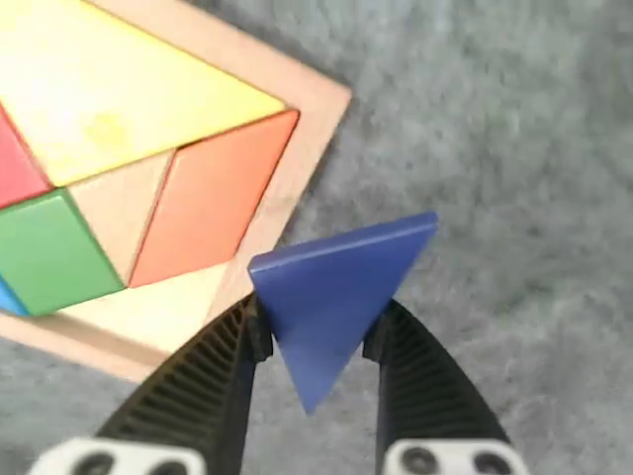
1. Distance between the spot at (x=580, y=70) and the spot at (x=247, y=135) please
(in inches)
approx 3.6 inches
2. How far does the spot at (x=195, y=422) lie from the point of view of this shot in inches?
It's roughly 3.2 inches from the lens.
3. If I drew a straight line from the spot at (x=226, y=415) to the spot at (x=132, y=435), how long would it be in inches?
About 0.6 inches.
4. What is the Euclidean distance between the spot at (x=350, y=161) and the spot at (x=195, y=422) in inches?
3.2 inches
5. Looking at this photo, what's the depth of the spot at (x=350, y=161) in inches?
About 5.2 inches from the camera.
6. At what distance from the camera does the spot at (x=226, y=415) appear in inches?
About 3.3 inches from the camera.
7. Which of the spot at (x=247, y=135) and the spot at (x=330, y=455) is at the front, depth-wise?
The spot at (x=247, y=135) is nearer the lens.
